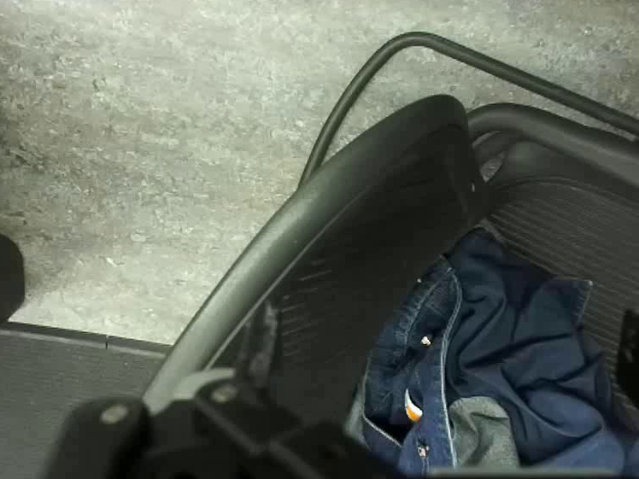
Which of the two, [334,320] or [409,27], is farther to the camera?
[409,27]

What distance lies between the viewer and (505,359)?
2.143 feet

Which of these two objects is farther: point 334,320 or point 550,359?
point 550,359

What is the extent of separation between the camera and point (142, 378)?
141.9 centimetres

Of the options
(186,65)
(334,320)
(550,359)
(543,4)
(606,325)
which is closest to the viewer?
(334,320)

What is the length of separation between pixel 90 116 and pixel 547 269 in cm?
92.6

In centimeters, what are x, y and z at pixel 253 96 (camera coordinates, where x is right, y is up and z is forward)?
(-12.7, 27.4, 120.7)

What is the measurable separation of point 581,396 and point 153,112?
3.100ft

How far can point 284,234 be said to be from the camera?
0.273 m

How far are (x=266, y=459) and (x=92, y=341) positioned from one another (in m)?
1.428

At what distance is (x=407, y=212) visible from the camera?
35.6 cm

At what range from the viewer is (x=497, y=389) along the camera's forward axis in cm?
63.8

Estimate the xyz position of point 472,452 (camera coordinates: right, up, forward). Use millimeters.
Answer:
(169, -235, 683)

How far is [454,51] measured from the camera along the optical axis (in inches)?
44.68

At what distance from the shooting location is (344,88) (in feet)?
3.877

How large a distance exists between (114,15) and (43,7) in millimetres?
141

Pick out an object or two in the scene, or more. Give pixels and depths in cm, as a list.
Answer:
- chair seat (624, 248): 75.1 cm
- denim jacket (512, 367): 64.8 cm
- backrest (325, 213): 27.4 cm

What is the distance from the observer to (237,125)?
1.228m
